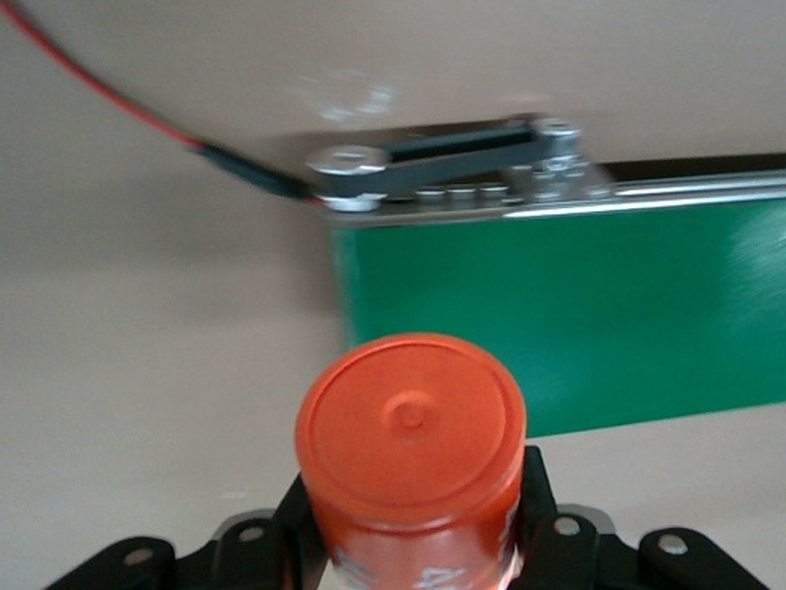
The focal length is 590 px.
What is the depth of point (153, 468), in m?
0.40
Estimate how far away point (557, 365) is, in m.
0.32
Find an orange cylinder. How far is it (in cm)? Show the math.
Position in the image: (409, 432)
Edge pixels: (302, 473), (521, 473)
Size in pixels = 521 - 302 = 219 px
Actual size ≈ 4.2 cm
Distance from the camera = focal length · actual size / size in pixels = 590 · 4.2 / 219 = 11.3 cm
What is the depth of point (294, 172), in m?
0.30
